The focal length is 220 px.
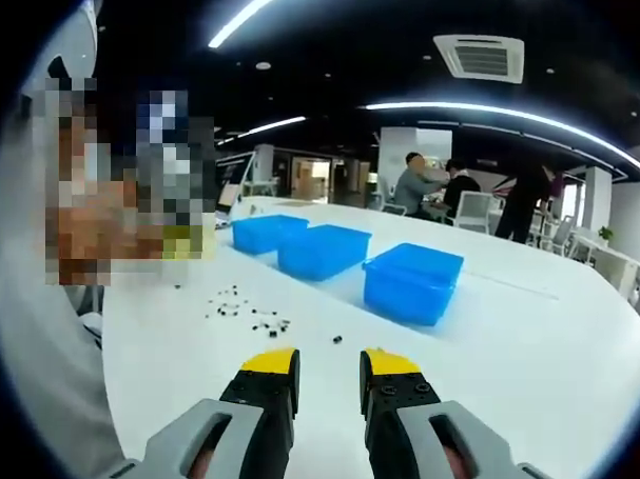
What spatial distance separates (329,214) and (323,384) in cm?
87.2

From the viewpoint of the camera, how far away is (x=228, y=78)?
2.64 meters

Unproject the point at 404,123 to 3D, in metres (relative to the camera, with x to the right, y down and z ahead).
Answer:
(1.865, -2.636, 4.265)

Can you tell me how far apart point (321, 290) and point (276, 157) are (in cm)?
470.0

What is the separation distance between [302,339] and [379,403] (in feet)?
0.55

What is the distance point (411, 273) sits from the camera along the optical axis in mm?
385

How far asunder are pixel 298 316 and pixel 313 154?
181.29 inches

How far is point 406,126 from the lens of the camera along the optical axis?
4.26 meters

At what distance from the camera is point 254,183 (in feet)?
15.36

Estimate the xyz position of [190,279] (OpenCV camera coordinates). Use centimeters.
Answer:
(-22.1, 6.6, 32.8)

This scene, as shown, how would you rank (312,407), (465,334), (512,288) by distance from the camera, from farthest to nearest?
(512,288)
(465,334)
(312,407)

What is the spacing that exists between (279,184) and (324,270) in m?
4.57

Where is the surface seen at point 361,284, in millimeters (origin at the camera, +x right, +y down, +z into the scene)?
(66, 73, 349)

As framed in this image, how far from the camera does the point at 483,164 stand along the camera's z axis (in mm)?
3532

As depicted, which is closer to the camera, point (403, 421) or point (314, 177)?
point (403, 421)

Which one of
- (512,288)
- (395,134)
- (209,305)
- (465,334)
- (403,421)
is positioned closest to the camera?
(403,421)

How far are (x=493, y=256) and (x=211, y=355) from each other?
708mm

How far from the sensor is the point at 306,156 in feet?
14.66

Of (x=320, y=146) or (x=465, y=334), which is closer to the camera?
(x=465, y=334)

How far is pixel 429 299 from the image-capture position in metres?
0.23

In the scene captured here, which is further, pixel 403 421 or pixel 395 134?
pixel 395 134

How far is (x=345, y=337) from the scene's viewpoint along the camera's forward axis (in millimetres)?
224

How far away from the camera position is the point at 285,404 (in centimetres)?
6.1
